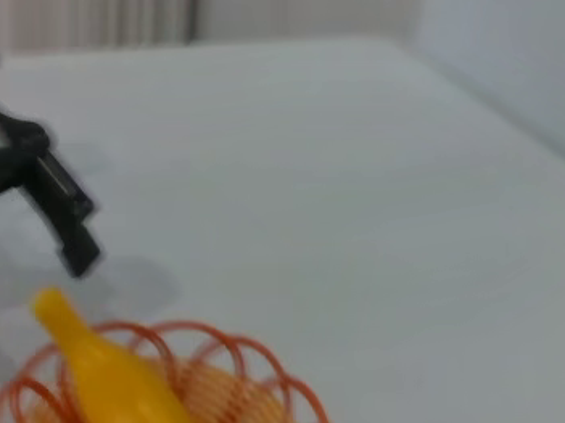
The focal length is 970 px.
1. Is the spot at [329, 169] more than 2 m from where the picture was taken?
no
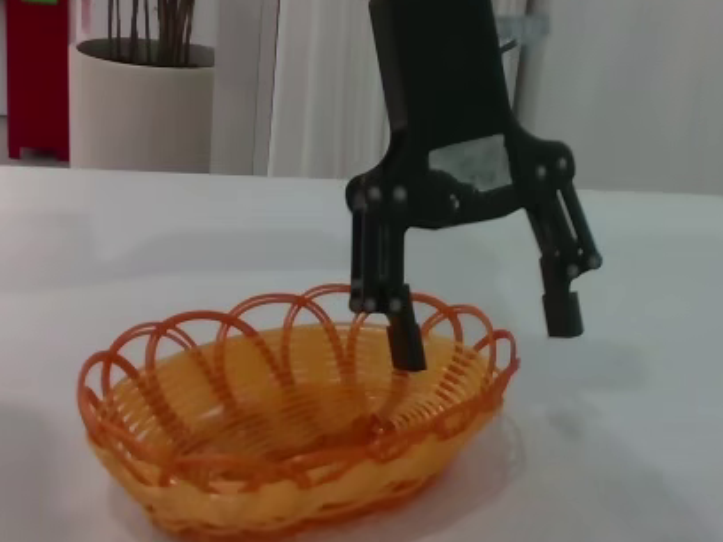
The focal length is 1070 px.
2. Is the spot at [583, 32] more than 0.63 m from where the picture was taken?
yes
